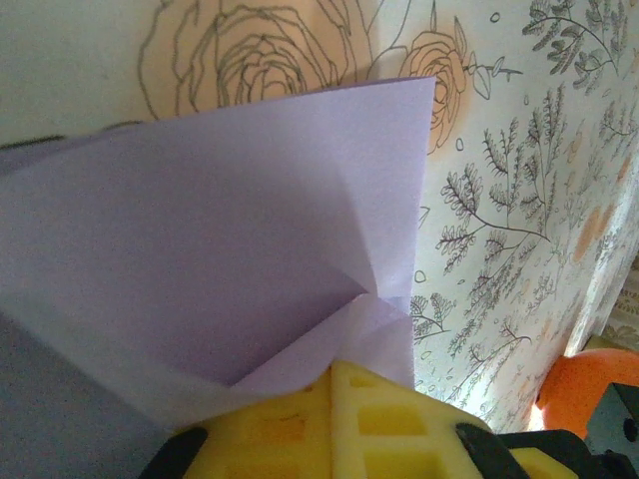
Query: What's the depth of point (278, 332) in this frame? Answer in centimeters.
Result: 7.5 centimeters
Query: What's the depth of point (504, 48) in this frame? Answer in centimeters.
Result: 9.9 centimeters
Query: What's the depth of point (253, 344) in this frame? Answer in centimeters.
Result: 7.1 centimeters
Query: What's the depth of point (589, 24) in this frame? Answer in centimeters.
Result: 13.3 centimeters
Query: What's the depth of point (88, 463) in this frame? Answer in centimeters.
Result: 5.7 centimeters
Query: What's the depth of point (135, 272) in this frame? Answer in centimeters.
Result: 5.1 centimeters
